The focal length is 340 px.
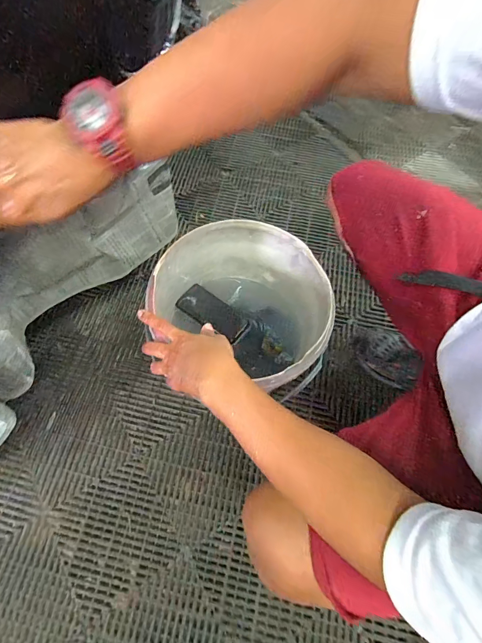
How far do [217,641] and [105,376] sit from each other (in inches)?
20.81

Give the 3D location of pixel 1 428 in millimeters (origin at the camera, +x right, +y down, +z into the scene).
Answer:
(-343, 151, 468)

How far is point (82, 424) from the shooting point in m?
0.73

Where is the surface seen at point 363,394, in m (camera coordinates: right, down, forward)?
(0.273, 0.163, 0.806)

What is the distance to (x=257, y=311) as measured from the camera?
0.71m

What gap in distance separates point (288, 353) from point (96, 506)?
0.48 meters

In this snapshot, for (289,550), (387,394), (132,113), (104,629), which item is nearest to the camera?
(132,113)

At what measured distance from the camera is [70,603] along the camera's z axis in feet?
1.94

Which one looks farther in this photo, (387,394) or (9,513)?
(387,394)

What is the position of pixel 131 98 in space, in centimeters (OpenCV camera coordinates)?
(-9.2, -18.7, 27.7)

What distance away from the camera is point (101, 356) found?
2.635 ft

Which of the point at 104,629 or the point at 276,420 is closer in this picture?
the point at 276,420

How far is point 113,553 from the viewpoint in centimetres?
63.3

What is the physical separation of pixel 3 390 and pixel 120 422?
25.8 cm

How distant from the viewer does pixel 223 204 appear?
101.9 centimetres

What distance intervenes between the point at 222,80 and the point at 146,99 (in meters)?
0.07

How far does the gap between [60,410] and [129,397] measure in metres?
0.15

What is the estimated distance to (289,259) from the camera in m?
0.63

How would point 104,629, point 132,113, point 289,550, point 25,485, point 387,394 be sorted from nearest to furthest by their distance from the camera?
point 132,113 → point 289,550 → point 104,629 → point 25,485 → point 387,394

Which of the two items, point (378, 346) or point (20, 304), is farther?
point (378, 346)

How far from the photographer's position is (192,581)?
630mm

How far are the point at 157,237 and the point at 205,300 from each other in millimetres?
177

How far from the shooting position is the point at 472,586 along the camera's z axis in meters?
0.24
